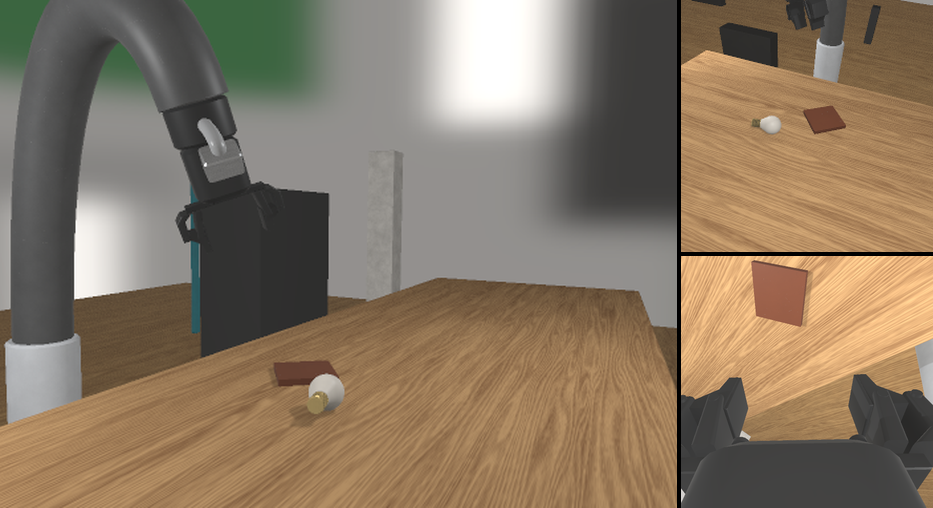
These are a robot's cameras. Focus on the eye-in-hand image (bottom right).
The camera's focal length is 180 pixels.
Question: Which of these two is further from the camera: the tile near (x=779, y=292), the spot at (x=796, y=355)?
Answer: the spot at (x=796, y=355)

Question: Compare the depth of the spot at (x=894, y=293) and the spot at (x=787, y=412); which is closer to the camera?
Answer: the spot at (x=894, y=293)

Question: How far away does the spot at (x=901, y=326) sit from the point where this was shot? Report lengths in inches.
Answer: 9.0 in

Question: Can you tell how far the spot at (x=909, y=299) is from the camera? Report lengths in inches.
Answer: 8.2 in

Question: Quick check: how far is the tile near (x=779, y=292) from the spot at (x=787, y=412)? Report lengths in inches.
Answer: 62.5 in

Question: The spot at (x=776, y=281) — depth? Report lengths in inches.
Answer: 8.7 in

